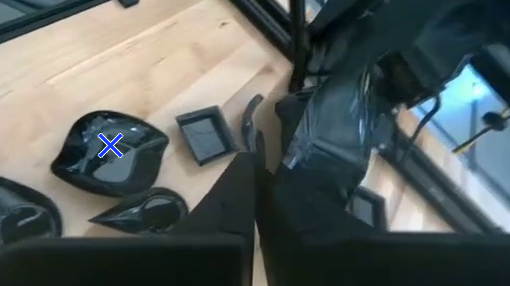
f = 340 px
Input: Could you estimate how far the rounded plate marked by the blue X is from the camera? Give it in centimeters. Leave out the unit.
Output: 30.9
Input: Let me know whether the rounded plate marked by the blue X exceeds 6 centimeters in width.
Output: yes
